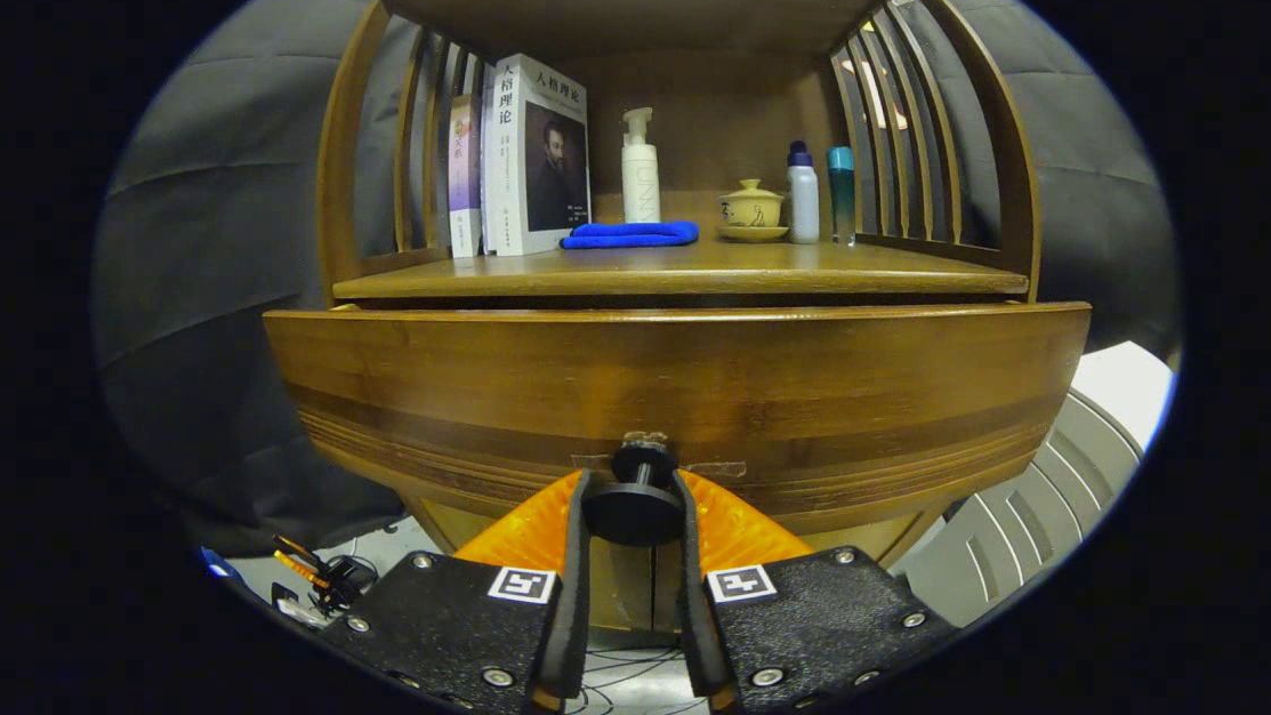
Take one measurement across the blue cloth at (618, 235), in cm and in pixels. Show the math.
True size ≈ 14.4 cm
Edges: (566, 237), (697, 232)
Apparent size = √((697 − 566)² + (237 − 232)²) = 131 px
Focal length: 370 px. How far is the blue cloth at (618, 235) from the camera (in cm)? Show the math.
Distance = focal length × true size ÷ apparent size = 370 × 14.4 ÷ 131 = 40.7 cm
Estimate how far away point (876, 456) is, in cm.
13.2
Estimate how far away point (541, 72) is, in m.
0.338
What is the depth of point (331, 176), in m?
0.215
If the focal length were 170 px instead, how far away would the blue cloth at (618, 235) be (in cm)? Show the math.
Distance = focal length × true size ÷ apparent size = 170 × 14.4 ÷ 131 = 18.7 cm
